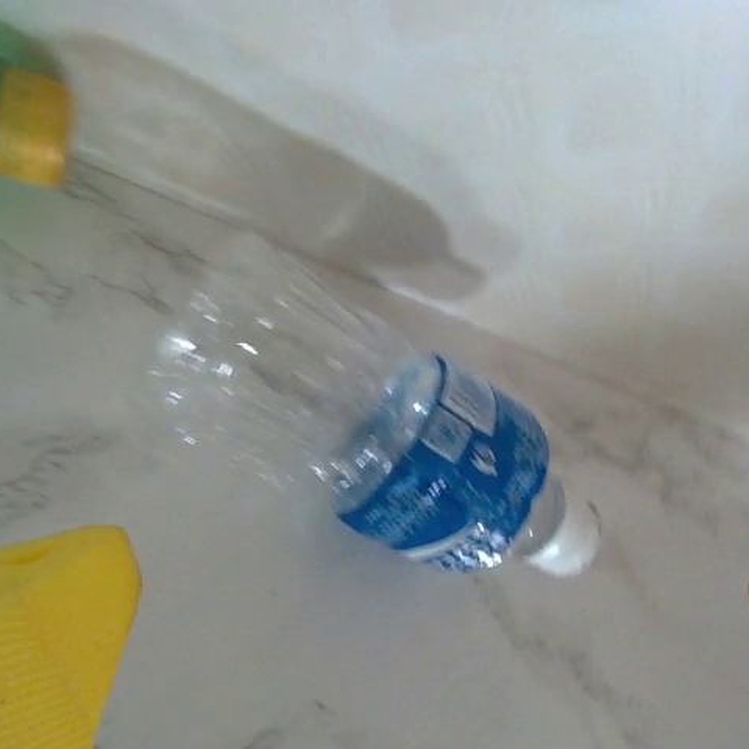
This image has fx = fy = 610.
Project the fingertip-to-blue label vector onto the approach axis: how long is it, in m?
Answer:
0.067
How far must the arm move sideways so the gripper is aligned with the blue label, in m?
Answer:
right: 0.002
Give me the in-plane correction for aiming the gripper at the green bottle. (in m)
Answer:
left: 0.121, up: 0.053
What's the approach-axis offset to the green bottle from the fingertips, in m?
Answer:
0.108
